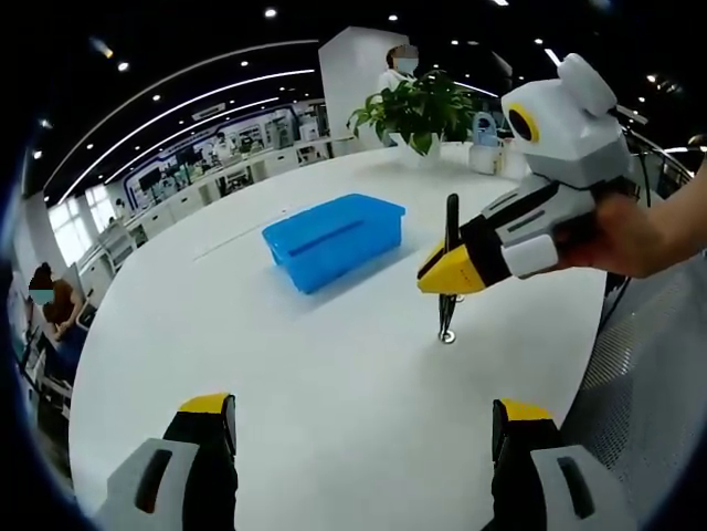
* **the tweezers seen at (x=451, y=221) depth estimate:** 0.14 meters
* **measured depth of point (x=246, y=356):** 0.21 meters
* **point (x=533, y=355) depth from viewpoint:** 0.17 meters
